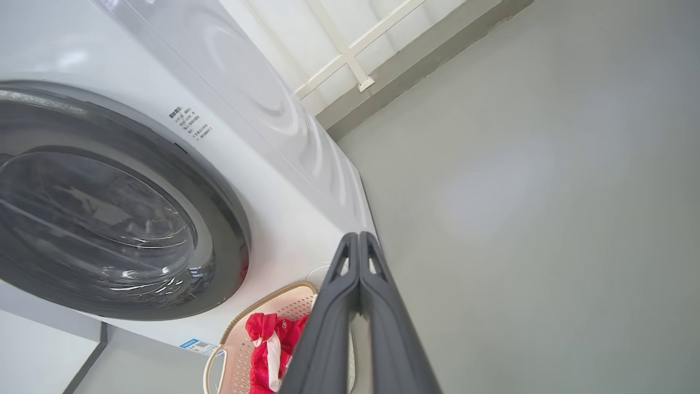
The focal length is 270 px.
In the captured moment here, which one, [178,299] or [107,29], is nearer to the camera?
[107,29]

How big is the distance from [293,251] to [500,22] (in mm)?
1259

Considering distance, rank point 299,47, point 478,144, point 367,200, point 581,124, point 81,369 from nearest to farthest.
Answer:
point 581,124
point 478,144
point 367,200
point 299,47
point 81,369

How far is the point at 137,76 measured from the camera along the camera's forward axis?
331mm

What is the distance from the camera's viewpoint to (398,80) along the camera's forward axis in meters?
1.190

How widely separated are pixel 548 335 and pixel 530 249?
0.527 ft

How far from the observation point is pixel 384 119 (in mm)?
1198

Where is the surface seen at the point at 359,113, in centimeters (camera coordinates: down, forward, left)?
(-50.2, 125.8, -5.2)

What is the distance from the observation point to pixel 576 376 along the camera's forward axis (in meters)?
0.360

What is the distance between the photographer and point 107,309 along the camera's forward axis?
56.9 centimetres

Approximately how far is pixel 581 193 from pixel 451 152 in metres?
0.358

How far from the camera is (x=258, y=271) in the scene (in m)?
0.591

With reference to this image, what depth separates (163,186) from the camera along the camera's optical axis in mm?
408

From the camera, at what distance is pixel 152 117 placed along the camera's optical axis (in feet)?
1.196

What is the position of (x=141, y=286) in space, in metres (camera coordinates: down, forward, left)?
(0.144, 0.570, 0.446)

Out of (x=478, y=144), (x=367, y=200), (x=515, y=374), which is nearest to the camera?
(x=515, y=374)

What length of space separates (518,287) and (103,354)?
2218 millimetres

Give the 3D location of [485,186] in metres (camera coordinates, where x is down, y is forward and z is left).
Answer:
(-0.081, 0.656, -0.337)

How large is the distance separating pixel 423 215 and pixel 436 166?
0.609ft

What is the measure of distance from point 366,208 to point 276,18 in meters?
0.975

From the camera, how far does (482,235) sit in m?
0.582

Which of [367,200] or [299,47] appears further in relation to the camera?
[299,47]

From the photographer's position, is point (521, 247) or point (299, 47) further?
point (299, 47)
